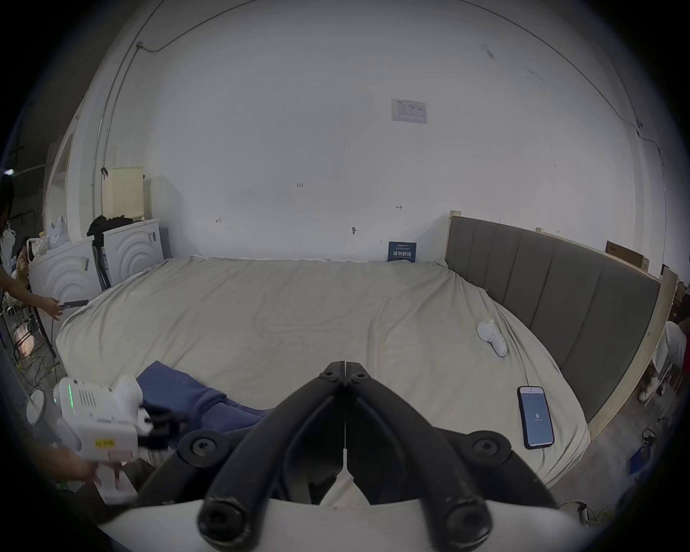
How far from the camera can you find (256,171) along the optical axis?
45.39 inches

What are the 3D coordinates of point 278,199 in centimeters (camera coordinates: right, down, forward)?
(-42.8, -49.3, 121.1)

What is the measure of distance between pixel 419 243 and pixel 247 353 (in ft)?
3.738

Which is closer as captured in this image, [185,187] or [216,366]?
[216,366]

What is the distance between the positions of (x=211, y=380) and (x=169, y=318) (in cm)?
36.8

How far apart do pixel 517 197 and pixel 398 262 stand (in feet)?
3.436

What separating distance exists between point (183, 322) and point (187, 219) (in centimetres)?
124.3

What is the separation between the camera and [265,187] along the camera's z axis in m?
1.188

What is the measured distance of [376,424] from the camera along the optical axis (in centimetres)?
6.2

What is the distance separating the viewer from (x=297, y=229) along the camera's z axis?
126.8 cm

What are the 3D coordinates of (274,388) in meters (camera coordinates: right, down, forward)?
(-0.140, 0.221, 0.351)

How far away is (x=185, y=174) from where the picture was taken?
3.838 ft

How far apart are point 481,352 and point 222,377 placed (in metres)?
0.610

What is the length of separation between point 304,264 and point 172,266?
0.905 metres

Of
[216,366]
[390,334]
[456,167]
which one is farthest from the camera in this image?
[456,167]

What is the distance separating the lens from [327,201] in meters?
1.196

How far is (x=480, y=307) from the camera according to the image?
1.926 ft

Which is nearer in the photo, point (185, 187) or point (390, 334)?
point (390, 334)

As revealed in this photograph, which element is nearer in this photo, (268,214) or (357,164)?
(357,164)

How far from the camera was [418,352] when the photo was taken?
449 millimetres

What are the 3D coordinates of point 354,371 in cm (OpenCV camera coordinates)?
(0.5, 5.0, 10.1)

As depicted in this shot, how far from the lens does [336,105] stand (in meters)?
0.977

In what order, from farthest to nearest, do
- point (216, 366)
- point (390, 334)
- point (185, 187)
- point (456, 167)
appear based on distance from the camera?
point (185, 187)
point (456, 167)
point (390, 334)
point (216, 366)
